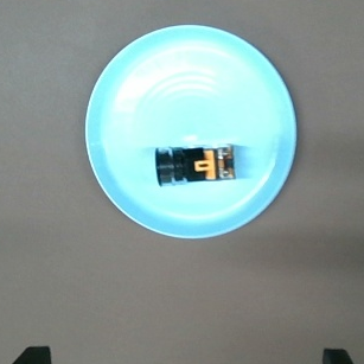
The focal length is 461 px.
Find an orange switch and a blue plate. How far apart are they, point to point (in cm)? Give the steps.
Orange switch: pixel (194, 166), depth ~ 38.9 cm
Blue plate: pixel (188, 71), depth ~ 40.1 cm
Difference in the image plane ~ 8.4 cm
Depth difference = 40.1 - 38.9 = 1.2 cm
Straight-line distance = sqrt(difference in the image plane**2 + depth difference**2) = sqrt(8.4**2 + 1.2**2) = 8.5 cm
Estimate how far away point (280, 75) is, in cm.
40.5
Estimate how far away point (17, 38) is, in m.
0.415
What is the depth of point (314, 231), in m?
0.430
